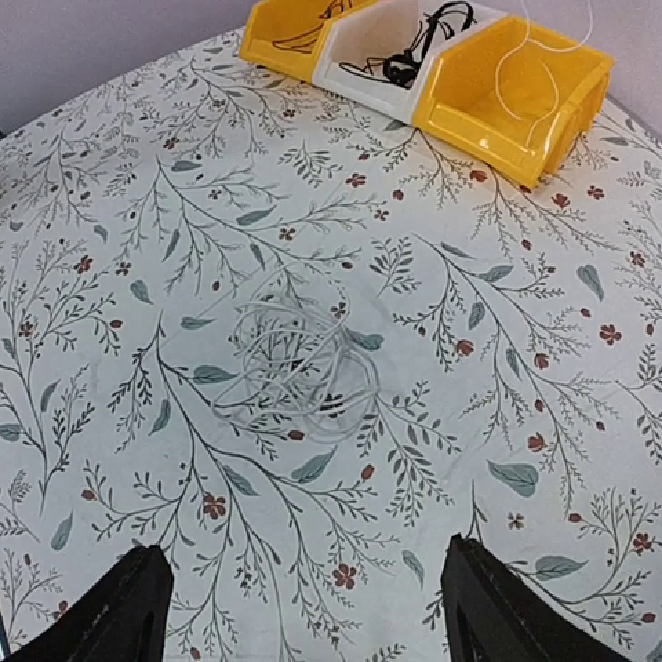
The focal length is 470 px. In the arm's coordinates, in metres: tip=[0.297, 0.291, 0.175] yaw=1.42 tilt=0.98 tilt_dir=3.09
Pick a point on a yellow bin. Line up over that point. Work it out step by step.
Yellow bin: at (465, 120)
Where the gripper would land: (347, 573)
Error right in the image ≈ 0.123 m
Error up in the image ≈ 0.314 m
Image right, in the arm's axes = (cos(yaw), sin(yaw)) = (cos(1.42), sin(1.42)) = (0.150, 0.989)
Image up, in the arm's axes = (-sin(yaw), cos(yaw)) = (-0.989, 0.150)
Move = error right · image right + error up · image up = 0.123 · (0.150, 0.989) + 0.314 · (-0.989, 0.150) = (-0.292, 0.169) m
Target = tip + move = (0.297, 0.291) + (-0.292, 0.169) = (0.005, 0.460) m
Length of the move = √((-0.292)² + 0.169²) = 0.337 m
Lined up to begin with (within 0.02 m)? 0.337 ≥ 0.02, so no
